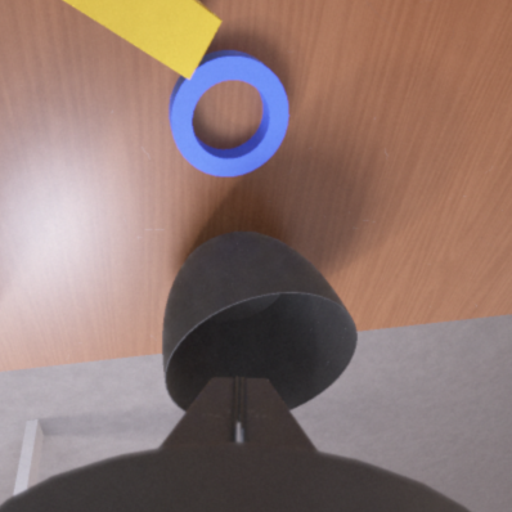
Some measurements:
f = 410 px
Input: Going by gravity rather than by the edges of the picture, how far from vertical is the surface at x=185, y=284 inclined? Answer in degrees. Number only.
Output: 9
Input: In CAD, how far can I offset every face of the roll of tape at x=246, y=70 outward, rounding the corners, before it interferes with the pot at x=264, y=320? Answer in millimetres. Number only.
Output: 72
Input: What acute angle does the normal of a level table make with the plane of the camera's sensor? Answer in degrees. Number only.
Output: 50
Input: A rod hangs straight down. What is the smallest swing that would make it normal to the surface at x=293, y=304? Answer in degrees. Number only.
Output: 69
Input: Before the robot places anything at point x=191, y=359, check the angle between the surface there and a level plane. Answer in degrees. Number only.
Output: 79
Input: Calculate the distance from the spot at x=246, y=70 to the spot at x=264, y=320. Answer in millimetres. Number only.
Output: 340
